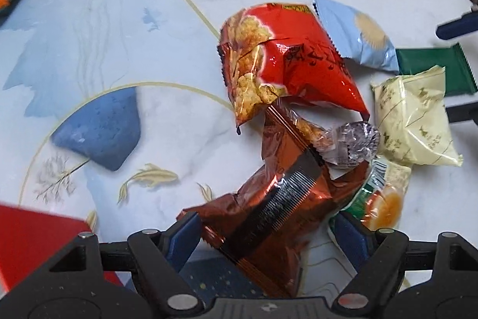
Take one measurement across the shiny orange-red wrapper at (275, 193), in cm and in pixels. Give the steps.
Real size: about 7.9 cm
Endpoints: (234, 262), (306, 143)
Apparent size = sqrt((306 - 234)^2 + (262 - 143)^2) = 139 px
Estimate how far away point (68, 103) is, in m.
0.21
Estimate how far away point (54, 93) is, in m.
0.22
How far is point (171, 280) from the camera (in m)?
0.07
